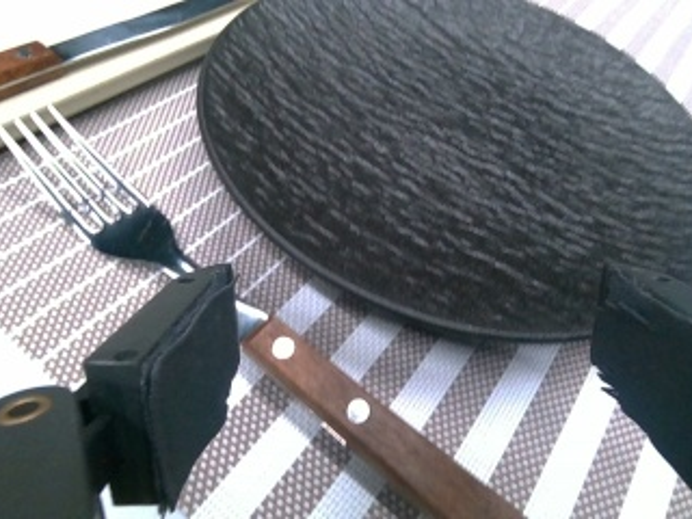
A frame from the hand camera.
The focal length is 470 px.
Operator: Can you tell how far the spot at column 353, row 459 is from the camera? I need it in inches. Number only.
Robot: 5.1
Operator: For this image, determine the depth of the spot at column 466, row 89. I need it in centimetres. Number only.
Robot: 21.6
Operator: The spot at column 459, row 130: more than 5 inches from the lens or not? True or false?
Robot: True.
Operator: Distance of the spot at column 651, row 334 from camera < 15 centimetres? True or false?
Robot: True.
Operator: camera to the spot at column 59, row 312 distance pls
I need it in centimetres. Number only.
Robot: 14.4
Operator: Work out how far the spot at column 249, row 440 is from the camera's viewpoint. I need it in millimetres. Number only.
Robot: 130
